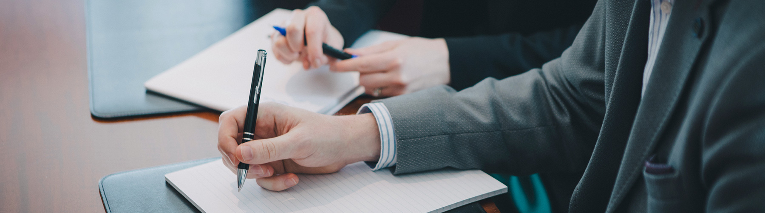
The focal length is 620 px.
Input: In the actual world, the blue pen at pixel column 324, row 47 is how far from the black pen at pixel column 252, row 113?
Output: 24.4 cm
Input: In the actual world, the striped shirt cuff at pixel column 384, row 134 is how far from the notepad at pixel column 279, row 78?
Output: 22.3 cm
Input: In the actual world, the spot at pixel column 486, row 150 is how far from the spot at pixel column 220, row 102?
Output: 30.1 cm
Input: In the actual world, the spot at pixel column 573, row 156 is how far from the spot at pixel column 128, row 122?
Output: 47.4 cm
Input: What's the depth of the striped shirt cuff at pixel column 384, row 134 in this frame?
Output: 59.2 cm
